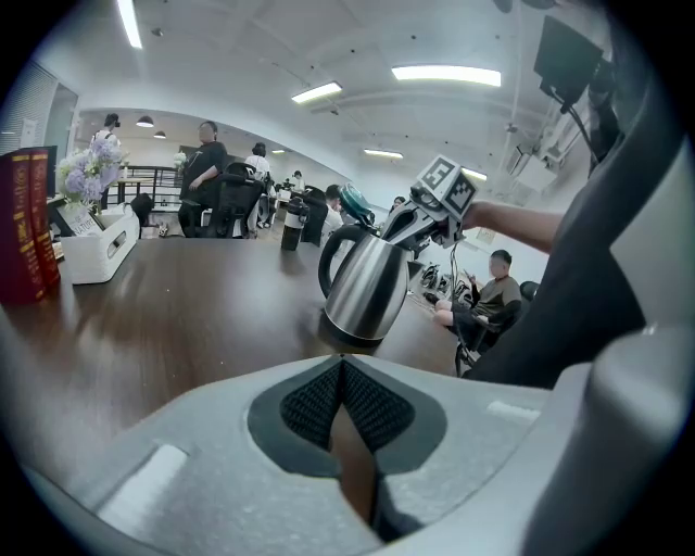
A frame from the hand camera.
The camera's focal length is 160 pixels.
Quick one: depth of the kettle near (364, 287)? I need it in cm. It's 28.7 cm away.
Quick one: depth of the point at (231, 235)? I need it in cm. It's 129.0 cm away.
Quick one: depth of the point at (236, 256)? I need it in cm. It's 46.4 cm away.
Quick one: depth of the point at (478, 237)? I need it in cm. It's 345.2 cm away.
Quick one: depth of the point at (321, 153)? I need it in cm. It's 419.9 cm away.
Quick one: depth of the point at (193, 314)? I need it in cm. It's 22.6 cm away.
